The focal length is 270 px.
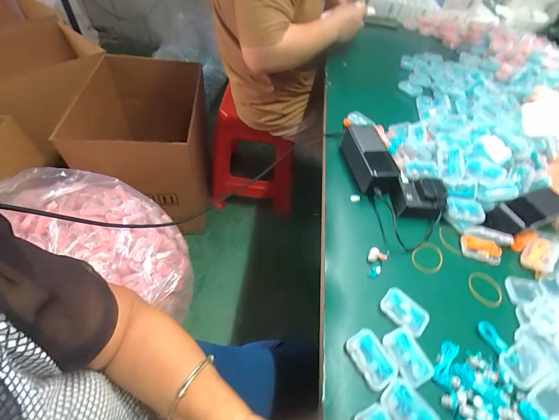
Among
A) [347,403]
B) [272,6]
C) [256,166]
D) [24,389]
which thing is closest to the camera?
[24,389]

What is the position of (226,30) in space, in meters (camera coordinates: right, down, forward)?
(-0.154, -0.517, 0.784)

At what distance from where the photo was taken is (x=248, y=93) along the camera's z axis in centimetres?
78.9

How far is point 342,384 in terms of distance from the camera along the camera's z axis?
0.972 ft

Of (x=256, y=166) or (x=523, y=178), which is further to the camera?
(x=256, y=166)

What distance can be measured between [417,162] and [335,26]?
1.452 ft

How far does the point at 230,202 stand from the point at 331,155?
0.914 meters

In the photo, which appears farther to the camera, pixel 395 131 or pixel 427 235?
pixel 395 131

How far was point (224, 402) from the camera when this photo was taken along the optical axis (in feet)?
0.758

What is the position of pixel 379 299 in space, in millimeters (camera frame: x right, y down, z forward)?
(129, 116, 352)

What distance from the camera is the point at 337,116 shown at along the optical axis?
861 mm

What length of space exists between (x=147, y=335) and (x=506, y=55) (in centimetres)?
103.8

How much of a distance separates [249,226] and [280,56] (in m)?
0.817

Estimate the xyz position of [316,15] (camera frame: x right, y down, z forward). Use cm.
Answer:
(9.1, -47.0, 65.8)

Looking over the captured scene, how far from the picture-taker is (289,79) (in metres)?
0.743

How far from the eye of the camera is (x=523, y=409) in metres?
0.285

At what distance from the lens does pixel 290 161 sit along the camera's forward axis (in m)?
1.072

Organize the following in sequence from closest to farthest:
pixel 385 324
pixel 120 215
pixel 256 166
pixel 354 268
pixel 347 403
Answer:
pixel 347 403 → pixel 385 324 → pixel 354 268 → pixel 120 215 → pixel 256 166

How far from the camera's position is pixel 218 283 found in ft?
3.563

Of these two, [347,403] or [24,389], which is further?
[347,403]

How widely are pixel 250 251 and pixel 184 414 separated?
946 mm

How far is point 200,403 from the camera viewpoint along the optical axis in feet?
0.761

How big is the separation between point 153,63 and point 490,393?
1.375 meters
